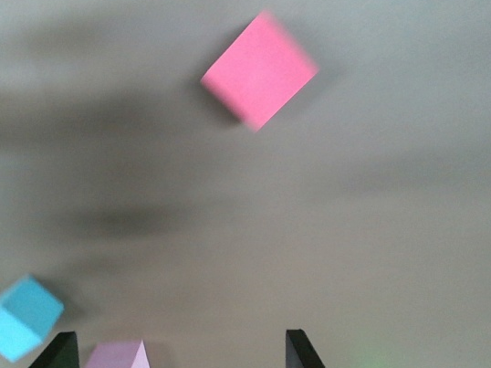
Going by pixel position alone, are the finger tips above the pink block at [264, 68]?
Nope
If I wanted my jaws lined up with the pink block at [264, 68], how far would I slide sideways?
Right by 5 centimetres
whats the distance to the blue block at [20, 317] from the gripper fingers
About 30 centimetres
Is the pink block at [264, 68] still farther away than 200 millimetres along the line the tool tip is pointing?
Nope
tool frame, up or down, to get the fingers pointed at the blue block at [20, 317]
Down
